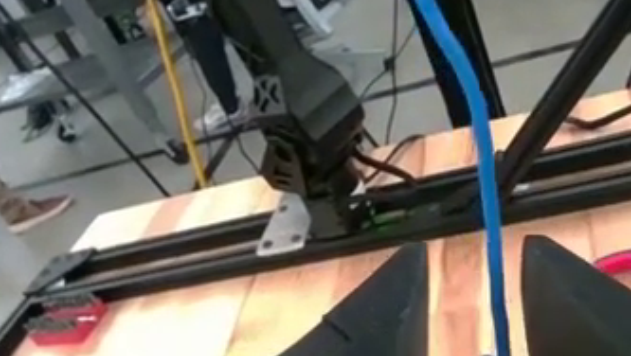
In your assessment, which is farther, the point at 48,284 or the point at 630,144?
the point at 48,284

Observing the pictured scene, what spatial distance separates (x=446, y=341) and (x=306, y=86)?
23.0 cm

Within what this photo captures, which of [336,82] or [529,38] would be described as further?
[529,38]

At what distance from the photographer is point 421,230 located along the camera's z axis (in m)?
0.531

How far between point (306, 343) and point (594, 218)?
45.8 centimetres

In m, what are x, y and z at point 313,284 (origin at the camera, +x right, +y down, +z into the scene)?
(0.001, 0.095, 0.558)

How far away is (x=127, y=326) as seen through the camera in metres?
0.634

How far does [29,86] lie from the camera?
3.539 metres

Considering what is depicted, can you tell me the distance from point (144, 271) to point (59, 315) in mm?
91

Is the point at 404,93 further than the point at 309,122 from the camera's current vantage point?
Yes

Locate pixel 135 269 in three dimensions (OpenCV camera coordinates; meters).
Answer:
(-0.187, 0.097, 0.696)

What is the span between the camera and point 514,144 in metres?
0.475

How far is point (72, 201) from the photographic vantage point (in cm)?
309.2

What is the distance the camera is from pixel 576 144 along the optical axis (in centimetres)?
52.8

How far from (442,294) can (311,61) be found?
21.8 centimetres

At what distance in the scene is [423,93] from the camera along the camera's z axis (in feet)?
8.030

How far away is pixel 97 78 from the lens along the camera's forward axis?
3.345 metres
